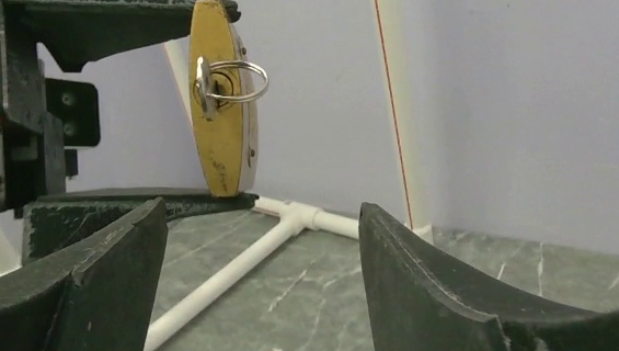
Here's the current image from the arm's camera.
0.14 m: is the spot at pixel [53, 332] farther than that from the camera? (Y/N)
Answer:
N
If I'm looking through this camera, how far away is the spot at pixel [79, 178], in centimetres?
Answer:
It's about 66.6 cm away.
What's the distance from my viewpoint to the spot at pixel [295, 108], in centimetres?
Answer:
It's roughly 70.8 cm from the lens.
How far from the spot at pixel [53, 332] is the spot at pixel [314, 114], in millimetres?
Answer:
631 mm
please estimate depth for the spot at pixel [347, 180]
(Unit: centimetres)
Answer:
That's 71.6 cm.
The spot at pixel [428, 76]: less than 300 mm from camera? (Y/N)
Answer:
N
